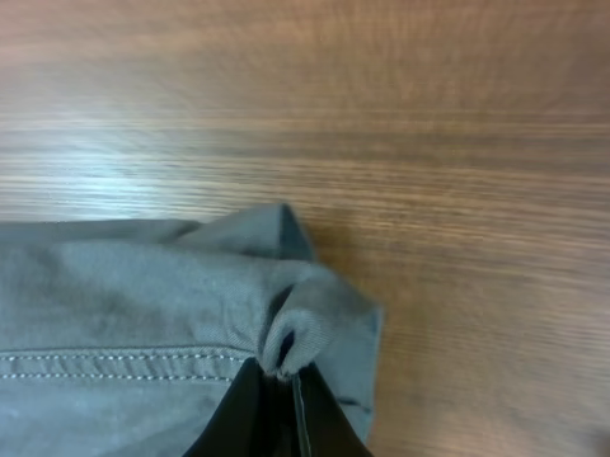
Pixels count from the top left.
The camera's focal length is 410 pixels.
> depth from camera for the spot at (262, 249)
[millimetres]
around 184 mm
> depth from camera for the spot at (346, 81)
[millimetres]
around 187 mm
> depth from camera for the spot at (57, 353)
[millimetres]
around 201 mm
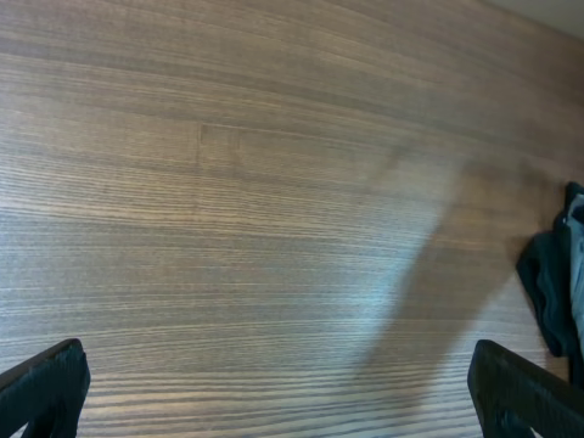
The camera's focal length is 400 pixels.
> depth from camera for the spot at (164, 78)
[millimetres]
around 363 mm
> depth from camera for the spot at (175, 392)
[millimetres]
around 313 mm
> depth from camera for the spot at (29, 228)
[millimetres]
around 294 mm
